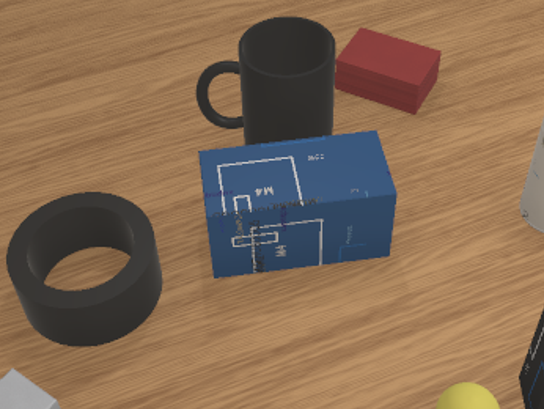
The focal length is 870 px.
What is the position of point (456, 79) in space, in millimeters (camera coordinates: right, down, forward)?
(168, -114, 792)

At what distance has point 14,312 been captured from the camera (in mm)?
634

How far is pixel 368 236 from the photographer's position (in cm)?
63.7

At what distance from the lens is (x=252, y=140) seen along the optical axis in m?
0.713

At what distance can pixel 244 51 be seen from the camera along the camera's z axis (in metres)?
0.683

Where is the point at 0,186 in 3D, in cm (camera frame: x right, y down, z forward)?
(-22.7, -1.5, 71.8)

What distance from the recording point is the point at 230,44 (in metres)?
0.834

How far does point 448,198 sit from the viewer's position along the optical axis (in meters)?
0.696

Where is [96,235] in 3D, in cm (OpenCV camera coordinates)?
(-13.4, 2.3, 66.1)

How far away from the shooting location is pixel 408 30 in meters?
0.841

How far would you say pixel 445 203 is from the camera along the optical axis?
693mm

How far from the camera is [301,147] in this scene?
637 millimetres
